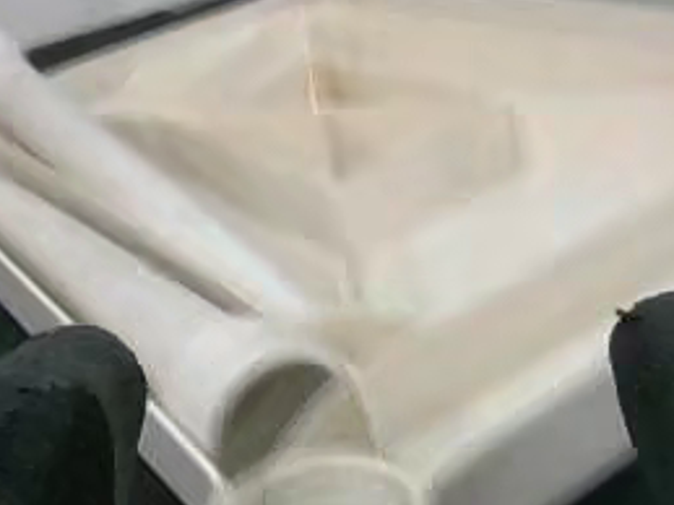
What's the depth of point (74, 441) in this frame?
Approx. 79 mm
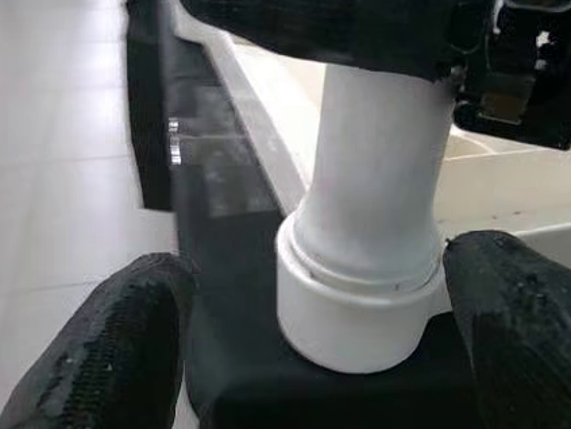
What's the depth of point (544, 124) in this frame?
Approx. 105 mm
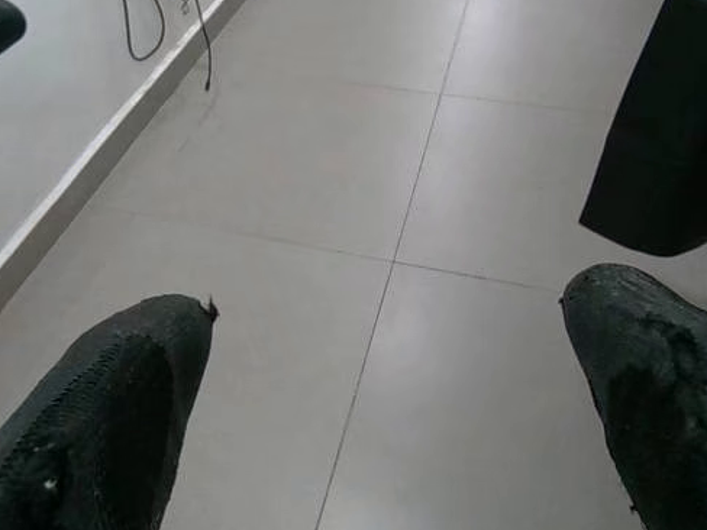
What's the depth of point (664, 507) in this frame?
Approx. 74 mm
